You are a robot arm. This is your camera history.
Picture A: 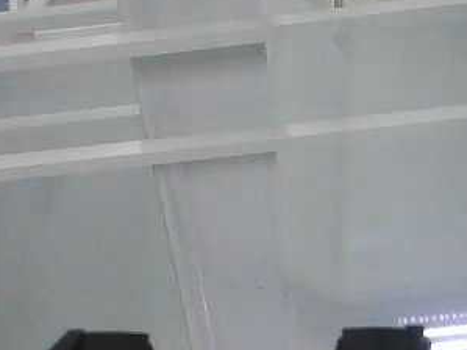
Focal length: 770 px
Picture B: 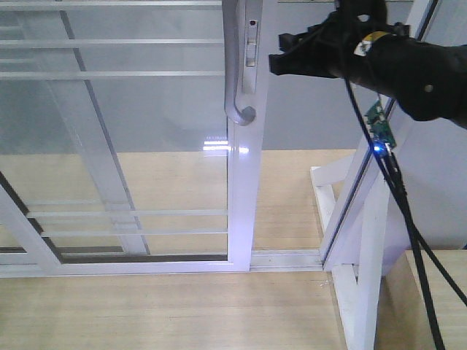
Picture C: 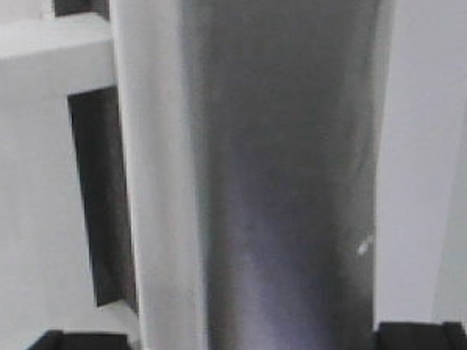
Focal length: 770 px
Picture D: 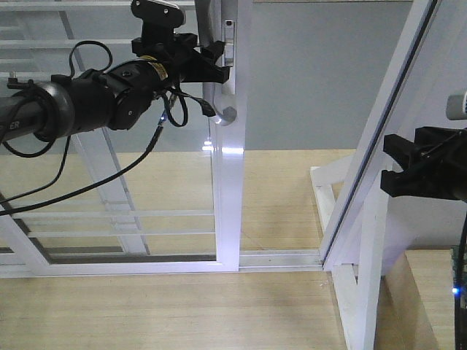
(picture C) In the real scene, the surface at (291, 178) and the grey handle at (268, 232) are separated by 0.008 m, point to point.
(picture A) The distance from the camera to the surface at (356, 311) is 0.541 m.
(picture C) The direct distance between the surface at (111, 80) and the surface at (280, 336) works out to 0.118 m.
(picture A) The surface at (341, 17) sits 0.398 m from the camera.
